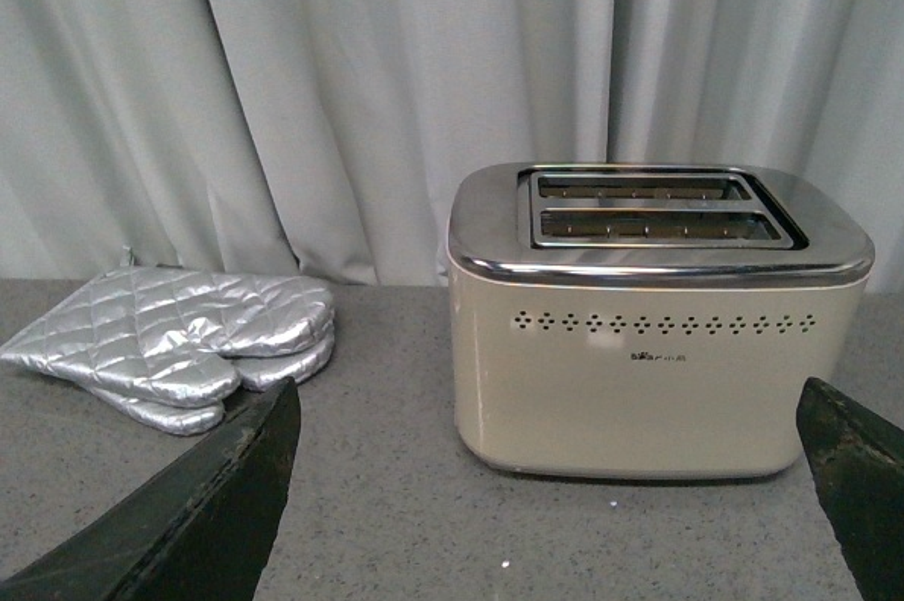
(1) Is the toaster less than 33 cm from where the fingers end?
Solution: yes
